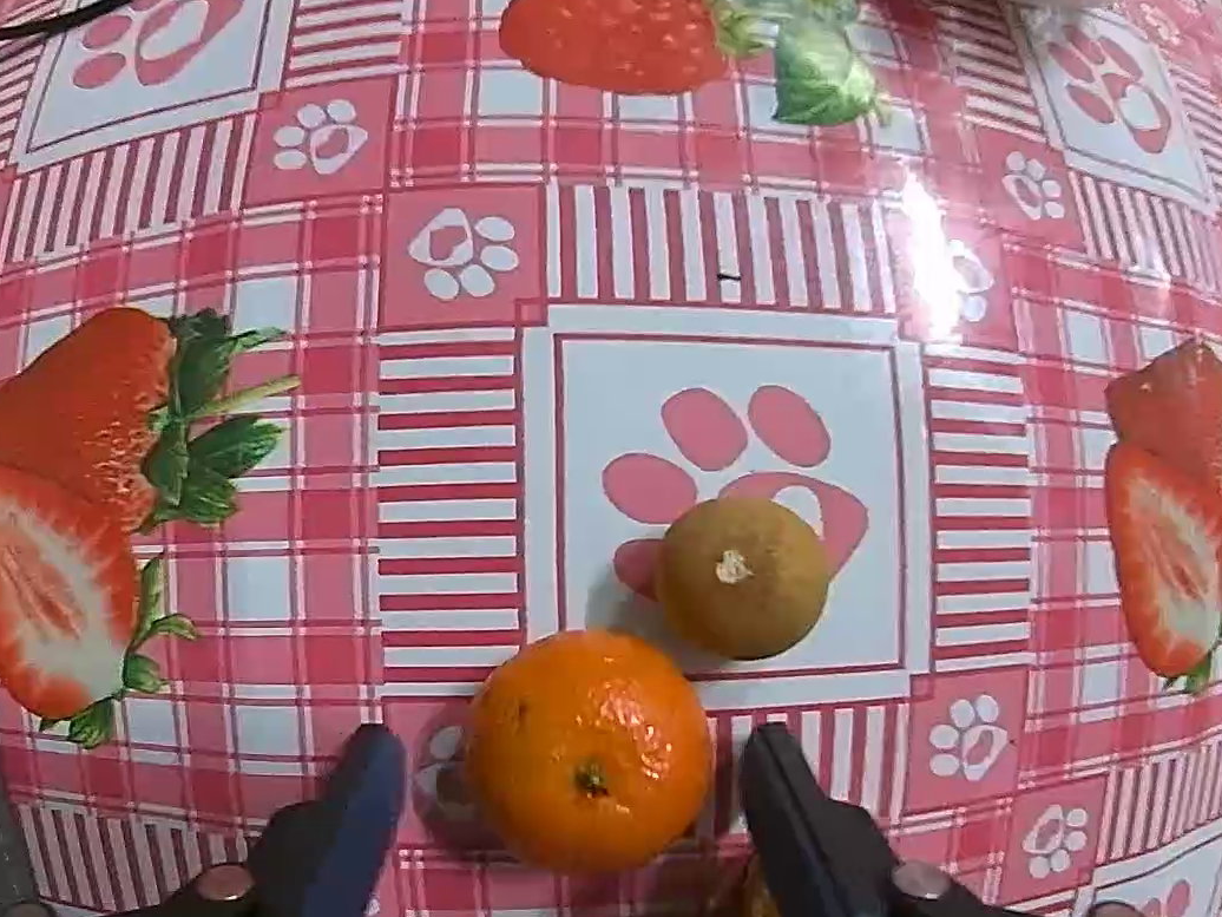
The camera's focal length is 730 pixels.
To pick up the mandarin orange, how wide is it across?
1.4 inches
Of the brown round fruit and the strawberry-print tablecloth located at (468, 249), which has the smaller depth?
the brown round fruit
